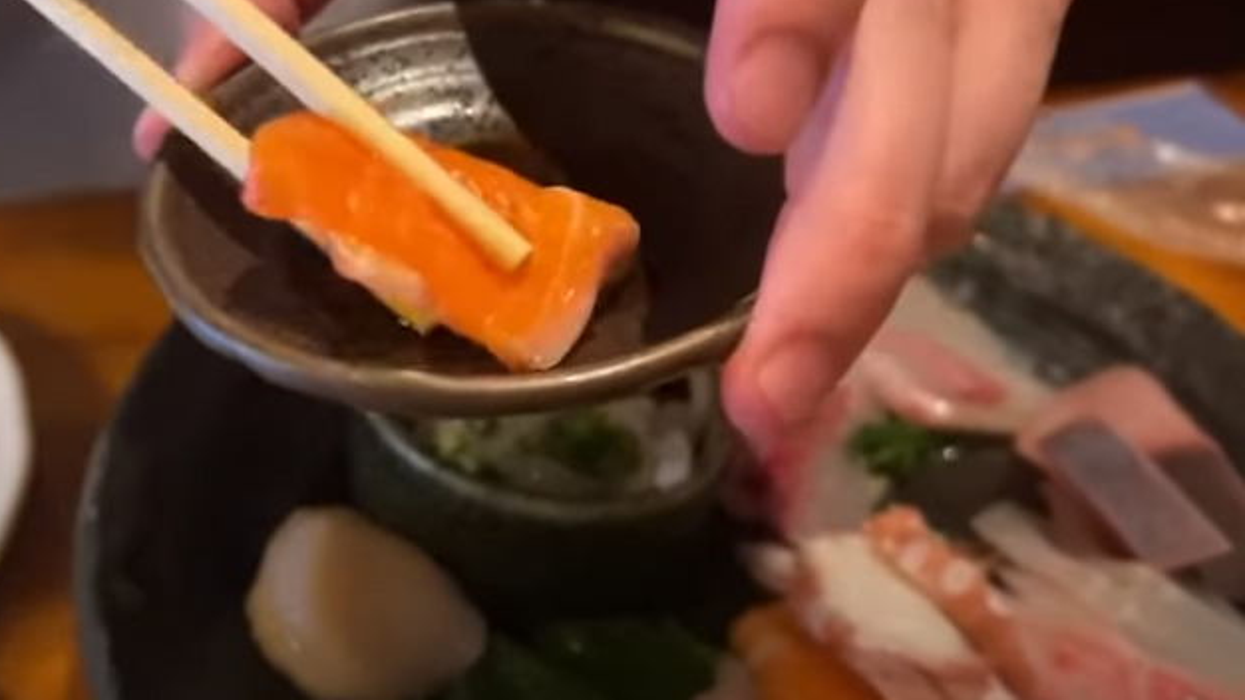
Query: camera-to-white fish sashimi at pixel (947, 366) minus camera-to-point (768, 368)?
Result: Roughly 0.158 m
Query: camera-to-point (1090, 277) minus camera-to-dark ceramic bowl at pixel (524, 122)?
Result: Roughly 0.081 m
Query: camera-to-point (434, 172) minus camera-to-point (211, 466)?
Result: Roughly -0.102 m
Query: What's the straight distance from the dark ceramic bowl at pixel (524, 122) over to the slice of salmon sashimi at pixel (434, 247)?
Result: Roughly 0.070 m
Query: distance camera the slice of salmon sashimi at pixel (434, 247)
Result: Roughly 0.435 m
